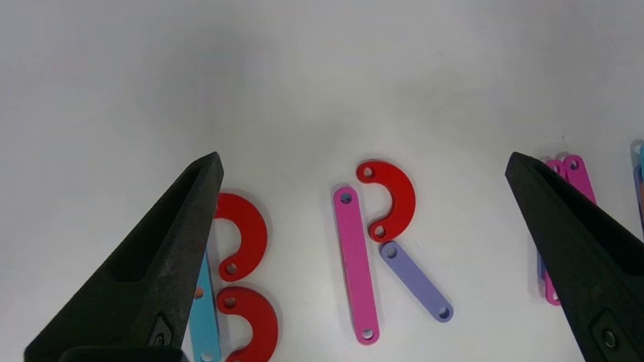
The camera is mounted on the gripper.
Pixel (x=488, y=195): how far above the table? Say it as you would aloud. zero centimetres
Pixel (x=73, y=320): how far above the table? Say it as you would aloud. twenty-three centimetres
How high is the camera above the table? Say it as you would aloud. thirty-one centimetres
